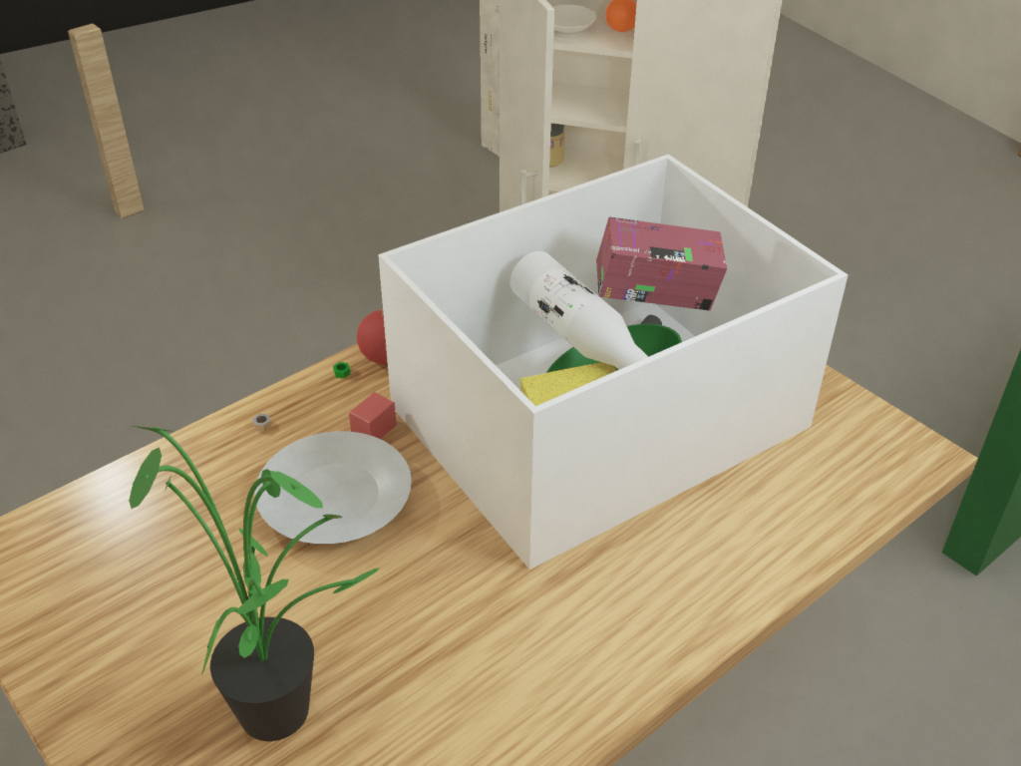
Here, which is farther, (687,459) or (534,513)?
(687,459)

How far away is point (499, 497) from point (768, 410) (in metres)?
0.324

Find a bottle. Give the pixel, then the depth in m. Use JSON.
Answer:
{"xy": [574, 310], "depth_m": 1.237}

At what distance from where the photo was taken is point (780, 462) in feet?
4.271

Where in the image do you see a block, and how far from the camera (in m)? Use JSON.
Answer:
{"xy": [373, 416], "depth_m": 1.299}

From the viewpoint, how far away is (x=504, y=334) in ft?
4.593

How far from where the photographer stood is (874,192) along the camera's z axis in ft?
10.532

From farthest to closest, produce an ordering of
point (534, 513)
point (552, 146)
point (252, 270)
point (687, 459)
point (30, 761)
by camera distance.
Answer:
1. point (252, 270)
2. point (552, 146)
3. point (30, 761)
4. point (687, 459)
5. point (534, 513)

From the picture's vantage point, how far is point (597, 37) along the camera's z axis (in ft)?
7.761

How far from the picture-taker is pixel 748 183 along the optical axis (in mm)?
2436

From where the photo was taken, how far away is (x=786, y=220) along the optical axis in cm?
309.9

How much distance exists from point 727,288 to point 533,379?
0.299m

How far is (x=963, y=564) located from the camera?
217.6 centimetres

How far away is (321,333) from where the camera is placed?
2.716 m

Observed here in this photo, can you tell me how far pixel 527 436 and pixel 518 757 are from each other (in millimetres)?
289

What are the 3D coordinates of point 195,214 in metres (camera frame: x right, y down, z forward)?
(-0.858, -0.458, 3.104)

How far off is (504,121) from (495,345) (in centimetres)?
116.7

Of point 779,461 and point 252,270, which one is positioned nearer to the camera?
point 779,461

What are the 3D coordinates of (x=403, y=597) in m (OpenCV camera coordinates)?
(-0.109, 0.218, 1.152)
